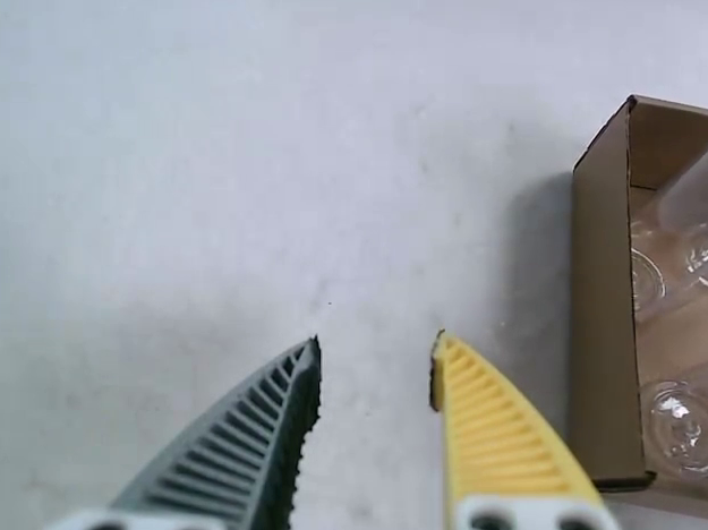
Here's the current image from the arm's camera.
how about the spot at pixel (296,513), is it farther than 40 cm from the camera
[A] Yes [B] No
[B] No
Give me the range from the camera to the spot at pixel (377,318).
[A] 15.5 cm [B] 21.8 cm
[B] 21.8 cm
What distance is the spot at pixel (688,46) from the camera at?
[A] 32.4 cm [B] 65.3 cm [C] 8.0 cm [D] 16.1 cm
[A] 32.4 cm
what is distance of the spot at pixel (606,54) to the camera
[A] 4.3 cm [B] 31.1 cm [C] 8.3 cm [D] 16.1 cm
[B] 31.1 cm
What distance is the spot at pixel (603,472) from the camera at?
[A] 11.7 cm [B] 5.5 cm [C] 8.0 cm [D] 17.0 cm
[D] 17.0 cm
Estimate the distance from the camera to the spot at pixel (271,20).
[A] 130.3 cm [B] 61.7 cm [C] 29.3 cm
[C] 29.3 cm
camera to the spot at pixel (603,424) distance pls
[A] 17.7 cm [B] 8.4 cm
[A] 17.7 cm
